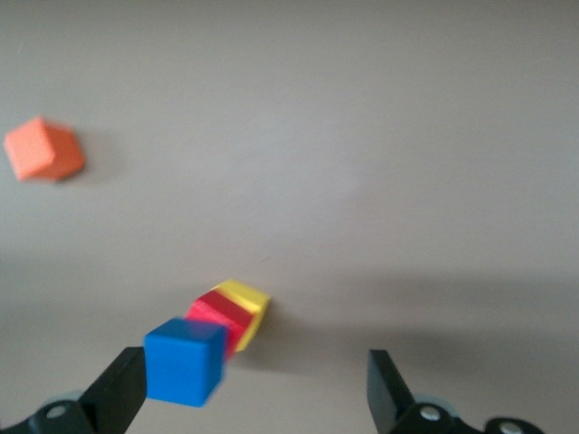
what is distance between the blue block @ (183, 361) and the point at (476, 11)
Estimated: 408 mm.

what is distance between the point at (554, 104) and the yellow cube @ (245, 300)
Estimated: 347 mm.

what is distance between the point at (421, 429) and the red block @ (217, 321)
Estimated: 233 mm.

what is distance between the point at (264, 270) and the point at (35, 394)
Estimated: 335 mm.

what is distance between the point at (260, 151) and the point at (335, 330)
Estimated: 206 mm.

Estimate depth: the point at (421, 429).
98 mm, roughly.

